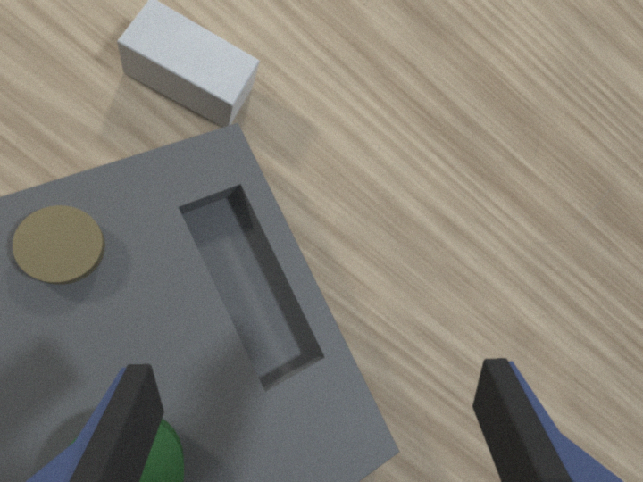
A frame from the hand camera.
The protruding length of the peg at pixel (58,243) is 0.7 cm.
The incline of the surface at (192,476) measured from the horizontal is 0 deg.
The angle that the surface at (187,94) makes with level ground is 90 deg.
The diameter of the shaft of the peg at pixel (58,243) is 3.0 cm.
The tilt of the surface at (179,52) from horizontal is 0 deg.
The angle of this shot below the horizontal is 68 deg.
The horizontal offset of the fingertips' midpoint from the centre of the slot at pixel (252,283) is 3.9 cm.
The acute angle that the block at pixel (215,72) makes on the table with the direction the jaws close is 24 deg.
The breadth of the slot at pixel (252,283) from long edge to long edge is 3.0 cm.
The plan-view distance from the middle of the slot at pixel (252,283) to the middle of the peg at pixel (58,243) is 7.6 cm.
